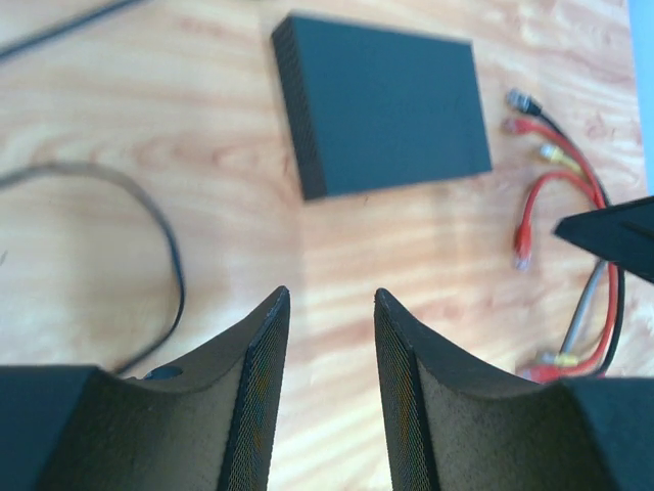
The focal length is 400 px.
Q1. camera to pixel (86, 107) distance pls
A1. I'd estimate 17.3 cm.

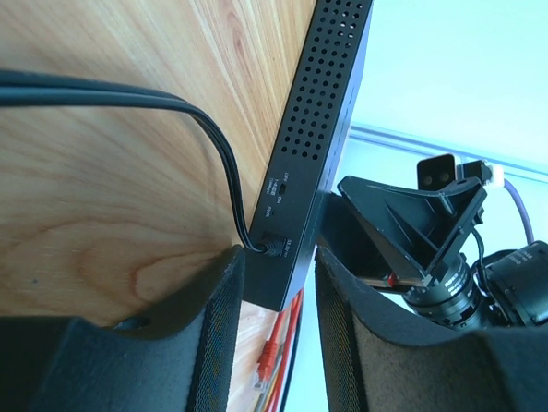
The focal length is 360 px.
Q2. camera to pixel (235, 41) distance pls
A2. I'd estimate 9.9 cm.

